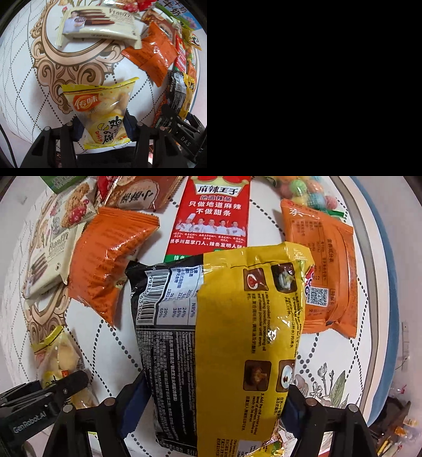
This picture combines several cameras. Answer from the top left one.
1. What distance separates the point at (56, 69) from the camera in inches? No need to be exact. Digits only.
4
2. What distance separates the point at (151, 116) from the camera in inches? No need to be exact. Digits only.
6
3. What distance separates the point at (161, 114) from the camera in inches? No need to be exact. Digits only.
6
